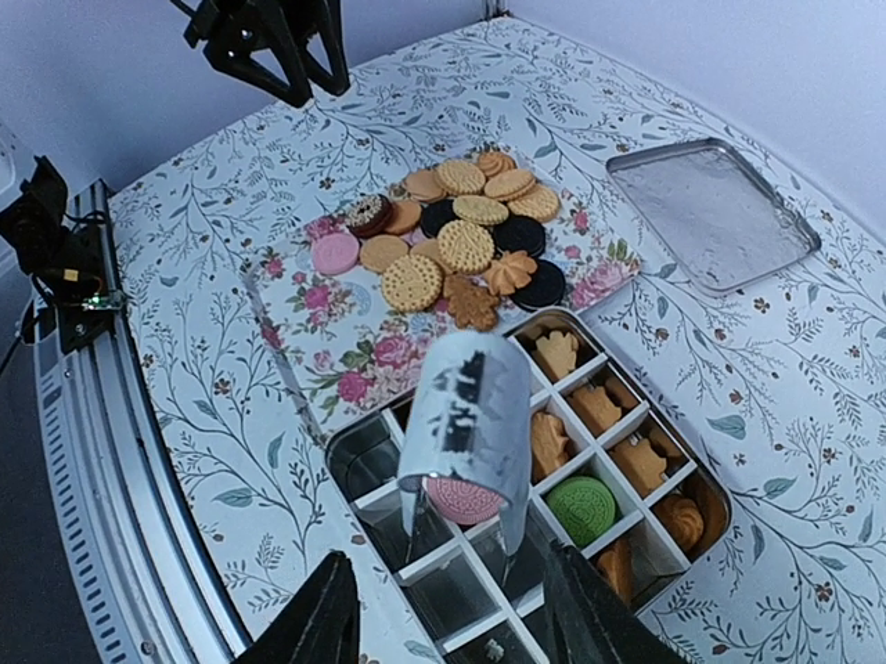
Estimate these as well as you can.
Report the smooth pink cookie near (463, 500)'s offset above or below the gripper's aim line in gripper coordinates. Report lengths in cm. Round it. Move 9 cm down.
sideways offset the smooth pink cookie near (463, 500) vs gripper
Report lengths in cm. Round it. That's 1 cm right.
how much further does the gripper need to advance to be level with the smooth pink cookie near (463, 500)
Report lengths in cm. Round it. Looks like 11 cm.
